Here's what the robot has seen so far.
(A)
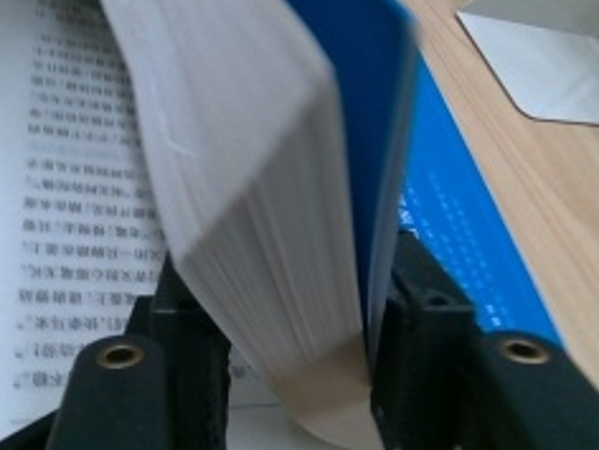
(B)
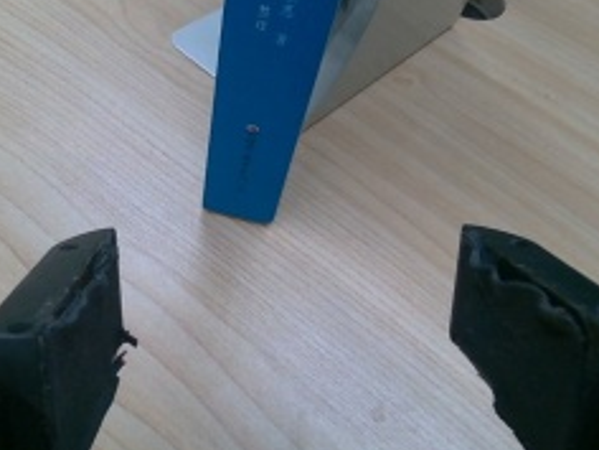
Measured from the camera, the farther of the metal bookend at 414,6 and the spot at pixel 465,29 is the spot at pixel 465,29.
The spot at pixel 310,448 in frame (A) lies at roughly 14.5 centimeters from the camera.
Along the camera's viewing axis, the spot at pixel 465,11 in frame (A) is 33.8 centimeters out.
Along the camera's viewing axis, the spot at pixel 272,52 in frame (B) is 14.9 centimeters out.
